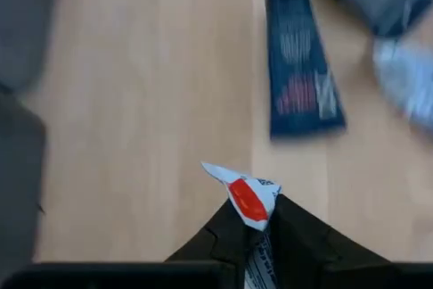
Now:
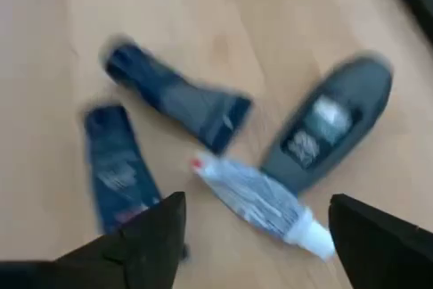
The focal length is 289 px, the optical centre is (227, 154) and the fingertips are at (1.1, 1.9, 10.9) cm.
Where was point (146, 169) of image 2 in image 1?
[321, 40]
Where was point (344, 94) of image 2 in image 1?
out of view
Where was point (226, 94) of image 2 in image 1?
out of view
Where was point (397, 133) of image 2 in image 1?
out of view
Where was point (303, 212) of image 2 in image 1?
out of view
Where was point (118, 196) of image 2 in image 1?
[293, 54]
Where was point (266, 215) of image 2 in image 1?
out of view
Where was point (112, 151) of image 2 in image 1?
[293, 16]
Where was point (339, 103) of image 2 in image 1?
out of view
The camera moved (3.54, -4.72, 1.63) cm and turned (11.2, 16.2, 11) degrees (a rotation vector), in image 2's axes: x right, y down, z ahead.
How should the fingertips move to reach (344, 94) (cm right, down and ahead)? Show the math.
Match in image 1: out of view, so can't triangulate
Estimated depth ≈ 18.4 cm
Right of the camera = (x - centre x) × depth / focal length = (344 - 227) × 18.4 / 289 = 7.4 cm
Down from the camera = (y - centre y) × depth / focal length = (94 - 154) × 18.4 / 289 = -3.8 cm
Offset = (right, down, depth) - fingertips = (7.4, -3.8, 18.4) - (1.1, 1.9, 10.9) = (6.3, -5.7, 7.5) cm
Between the fingers? no
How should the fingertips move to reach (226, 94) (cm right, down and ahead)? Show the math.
Match in image 1: out of view, so can't triangulate
Estimated depth ≈ 20.4 cm
Right of the camera = (x - centre x) × depth / focal length = (226 - 227) × 20.4 / 289 = -0.1 cm
Down from the camera = (y - centre y) × depth / focal length = (94 - 154) × 20.4 / 289 = -4.2 cm
Offset = (right, down, depth) - fingertips = (-0.1, -4.2, 20.4) - (1.1, 1.9, 10.9) = (-1.2, -6.1, 9.5) cm
Between the fingers? no
